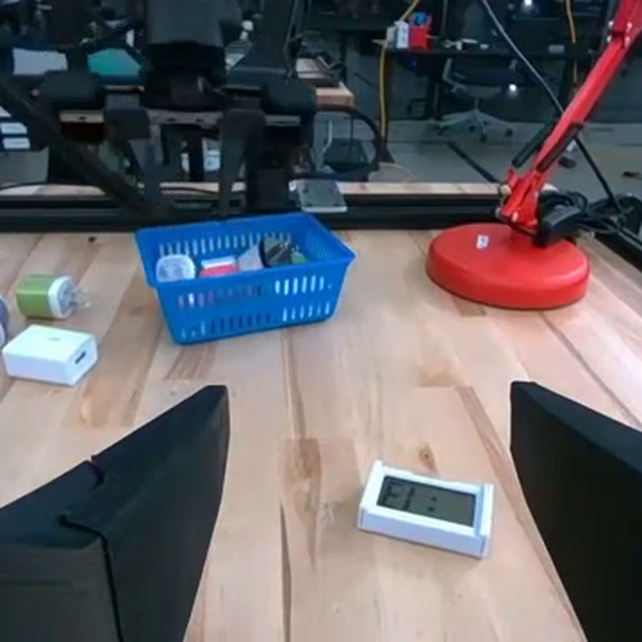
The distance from the camera to the basket near column 271, row 296 is 43 cm.
In the real world, the longest dimension of the small digital clock near column 430, row 510 is about 6 cm.
The breadth of the white block near column 50, row 355 is about 4 cm.
From the image, the width of the basket near column 271, row 296 is estimated at 14 cm.
